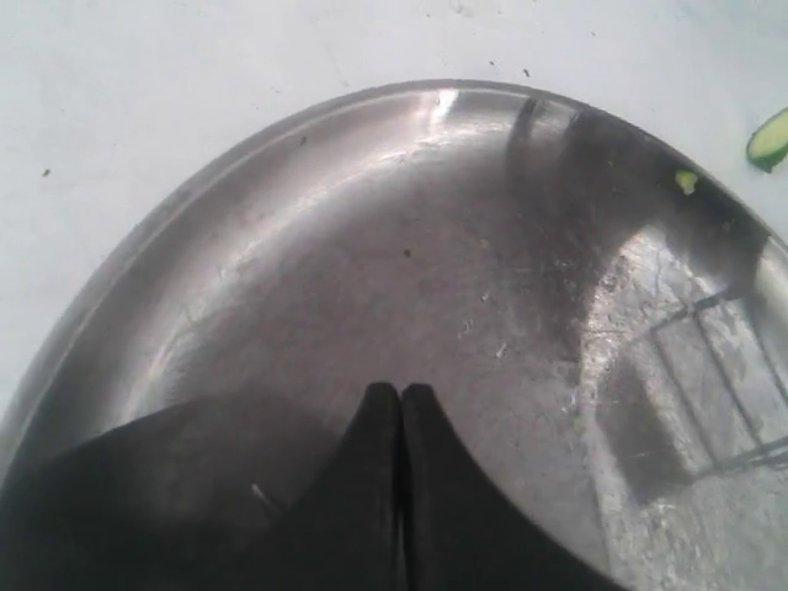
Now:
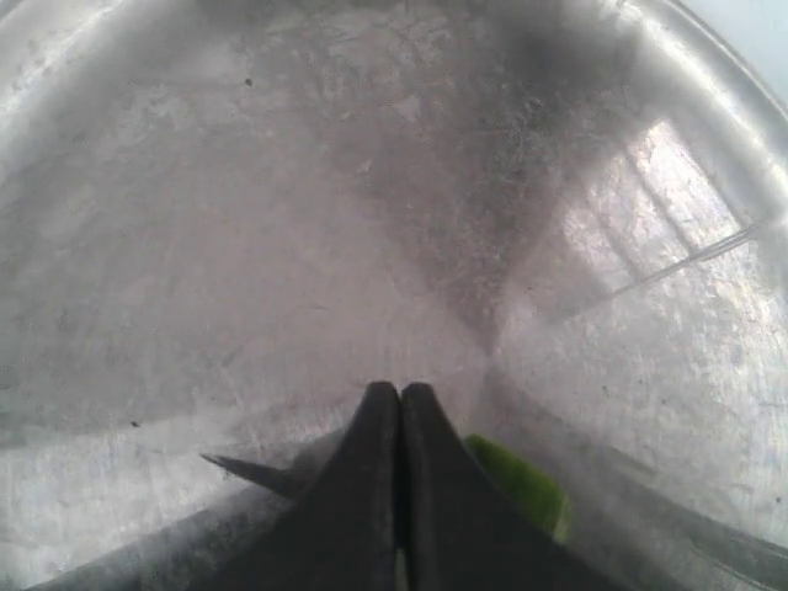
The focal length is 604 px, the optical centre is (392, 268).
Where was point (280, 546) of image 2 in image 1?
on the gripper
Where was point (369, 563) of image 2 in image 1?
on the gripper
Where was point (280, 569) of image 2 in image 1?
on the gripper
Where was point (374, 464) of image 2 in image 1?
on the gripper
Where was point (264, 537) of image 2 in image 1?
on the gripper
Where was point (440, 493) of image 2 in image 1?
on the gripper
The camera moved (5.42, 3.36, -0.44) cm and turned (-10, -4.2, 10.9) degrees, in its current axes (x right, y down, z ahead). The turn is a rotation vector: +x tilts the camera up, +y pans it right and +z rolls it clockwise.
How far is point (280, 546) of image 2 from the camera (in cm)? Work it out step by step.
Same point in image 1: it moves with the camera, so can't triangulate
Estimated depth: about 6.7 cm
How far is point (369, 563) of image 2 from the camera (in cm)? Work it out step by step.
Same point in image 1: it moves with the camera, so can't triangulate
Estimated depth: about 6.3 cm
